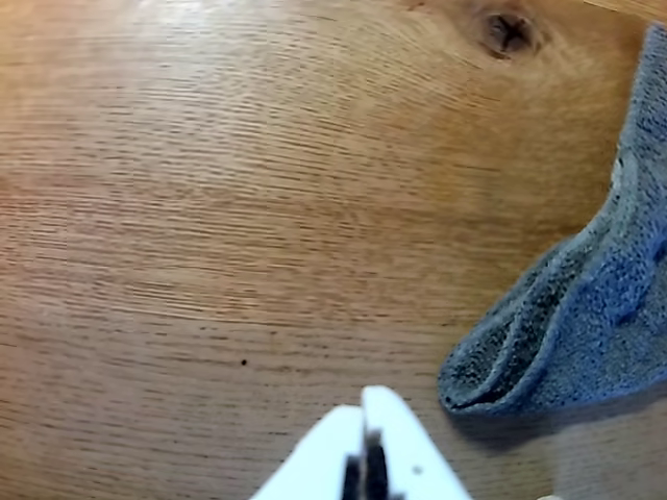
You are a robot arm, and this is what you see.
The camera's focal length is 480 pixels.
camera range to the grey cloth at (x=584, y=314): 12.8 centimetres
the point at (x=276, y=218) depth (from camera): 12.8 centimetres
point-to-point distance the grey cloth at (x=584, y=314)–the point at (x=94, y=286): 14.5 centimetres
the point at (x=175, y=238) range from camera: 12.4 centimetres
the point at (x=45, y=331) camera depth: 11.5 centimetres
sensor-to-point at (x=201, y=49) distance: 13.5 centimetres
